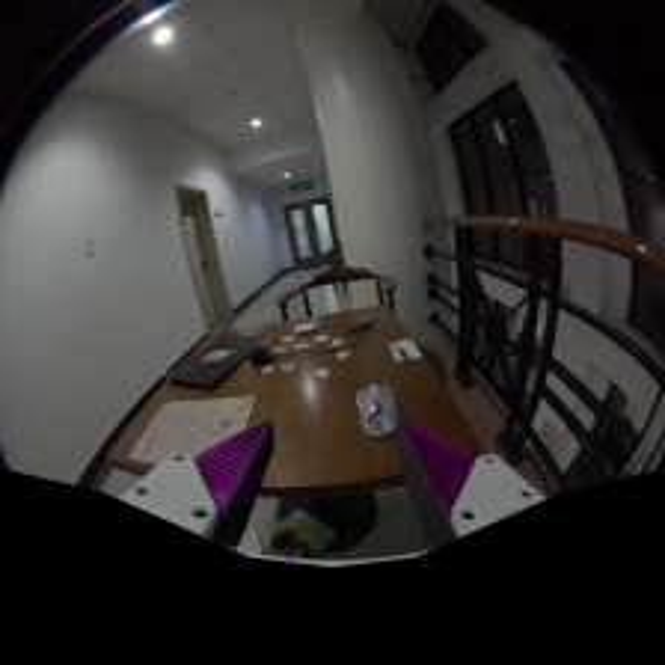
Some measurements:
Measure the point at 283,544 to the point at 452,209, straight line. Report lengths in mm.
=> 6392mm
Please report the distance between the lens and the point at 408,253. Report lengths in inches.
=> 64.7in
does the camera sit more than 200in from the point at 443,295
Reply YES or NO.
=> NO
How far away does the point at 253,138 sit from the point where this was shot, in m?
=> 3.461m
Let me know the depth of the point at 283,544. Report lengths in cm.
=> 72.9cm
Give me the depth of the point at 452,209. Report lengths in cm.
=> 506.4cm
